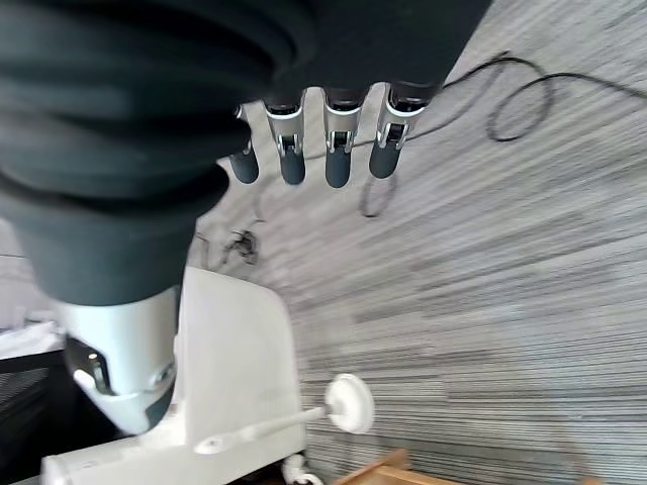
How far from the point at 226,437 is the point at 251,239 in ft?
2.467

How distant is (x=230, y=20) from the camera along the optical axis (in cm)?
4.0

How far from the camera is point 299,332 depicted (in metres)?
1.012

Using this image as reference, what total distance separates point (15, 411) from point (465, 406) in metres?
1.131

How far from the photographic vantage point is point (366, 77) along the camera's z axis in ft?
0.239

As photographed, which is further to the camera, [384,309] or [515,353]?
[384,309]

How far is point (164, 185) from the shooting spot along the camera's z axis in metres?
0.045

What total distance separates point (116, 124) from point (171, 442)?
83.3 centimetres

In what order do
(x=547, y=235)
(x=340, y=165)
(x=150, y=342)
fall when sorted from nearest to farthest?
(x=150, y=342) → (x=340, y=165) → (x=547, y=235)

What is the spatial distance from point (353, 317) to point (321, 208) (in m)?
0.346

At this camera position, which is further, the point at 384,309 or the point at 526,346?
the point at 384,309

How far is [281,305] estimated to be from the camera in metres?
1.014

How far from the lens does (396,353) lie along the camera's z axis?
2.431ft

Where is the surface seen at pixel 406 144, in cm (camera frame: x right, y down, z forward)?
(23.3, -26.7, 75.9)

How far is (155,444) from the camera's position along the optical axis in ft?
2.284

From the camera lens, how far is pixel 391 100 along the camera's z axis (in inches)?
4.25

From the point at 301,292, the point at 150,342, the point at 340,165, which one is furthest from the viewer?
the point at 301,292

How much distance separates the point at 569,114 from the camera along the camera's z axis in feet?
1.703

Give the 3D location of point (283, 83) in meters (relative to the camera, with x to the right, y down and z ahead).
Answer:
(-0.005, -0.035, 0.064)

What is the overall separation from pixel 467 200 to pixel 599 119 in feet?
0.729

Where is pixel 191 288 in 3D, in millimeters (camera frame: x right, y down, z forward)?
(-305, 81, 834)

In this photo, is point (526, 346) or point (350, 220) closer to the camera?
point (526, 346)

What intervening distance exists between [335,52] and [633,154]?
0.616 m
